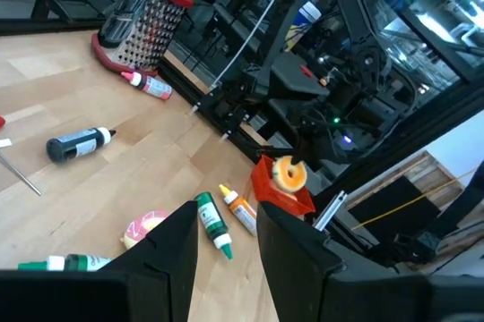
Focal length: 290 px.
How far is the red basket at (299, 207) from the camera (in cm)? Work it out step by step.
Actual span ≈ 16.2 cm
Opposite edges: (253, 169), (304, 213)
Apparent span = √((304 - 253)² + (213 - 169)²) = 67 px
Depth = focal length × actual span / apparent span = 290 × 16.2 / 67 = 70.1 cm
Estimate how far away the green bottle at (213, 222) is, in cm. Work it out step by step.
Actual span ≈ 12.1 cm
Opposite edges: (199, 194), (231, 259)
Apparent span = √((231 - 199)² + (259 - 194)²) = 72 px
Depth = focal length × actual span / apparent span = 290 × 12.1 / 72 = 48.7 cm
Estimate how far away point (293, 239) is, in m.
0.074
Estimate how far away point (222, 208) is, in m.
0.568
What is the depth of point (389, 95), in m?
0.541
